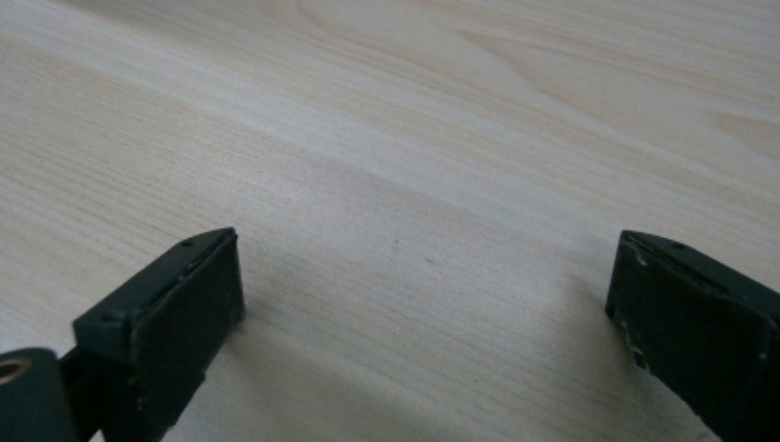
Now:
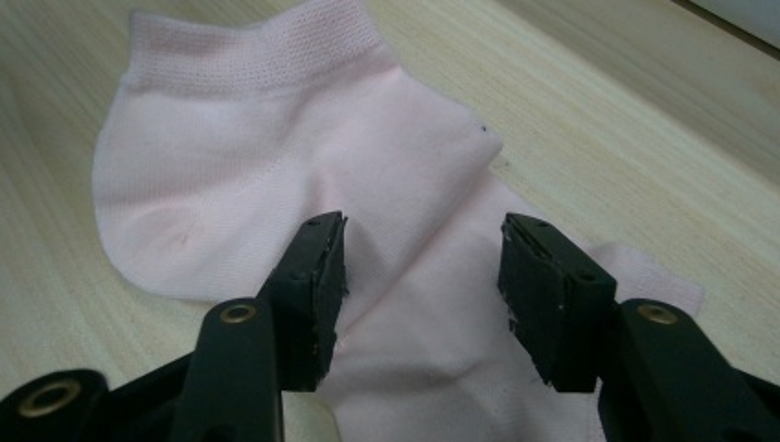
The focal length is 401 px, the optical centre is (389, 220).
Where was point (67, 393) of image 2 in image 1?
on the gripper
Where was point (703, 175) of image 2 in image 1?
[37, 17]
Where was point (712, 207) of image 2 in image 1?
[36, 33]
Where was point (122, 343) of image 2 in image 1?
out of view
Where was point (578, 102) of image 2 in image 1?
out of view
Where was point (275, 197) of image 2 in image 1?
out of view
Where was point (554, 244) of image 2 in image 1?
on the gripper
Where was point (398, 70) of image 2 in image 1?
out of view
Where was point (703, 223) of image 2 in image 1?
[24, 45]
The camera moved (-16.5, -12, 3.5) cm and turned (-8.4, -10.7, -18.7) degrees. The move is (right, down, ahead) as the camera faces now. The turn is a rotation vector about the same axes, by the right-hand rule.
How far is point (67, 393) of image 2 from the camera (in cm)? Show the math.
Match in image 1: it moves with the camera, so can't triangulate
Depth ≈ 5.0 cm
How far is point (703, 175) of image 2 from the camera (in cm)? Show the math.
Match in image 1: (37, 17)
Lens distortion: small
Corrected for the turn = (37, 17) rotated by (8.4, 10.7, 18.7) degrees = (210, -124)
Shift in x = 210 - 703 = -493 px
Pixels from centre = 210 - 389 = -179 px
Depth = (focal length · move right - pixels from centre · move ahead) / shift = (401 · (-16.5) - (-179) · 3.5) / (-493) = (-6616.5 - (-626.5)) / (-493) = -5990 / (-493) = 12.2 cm
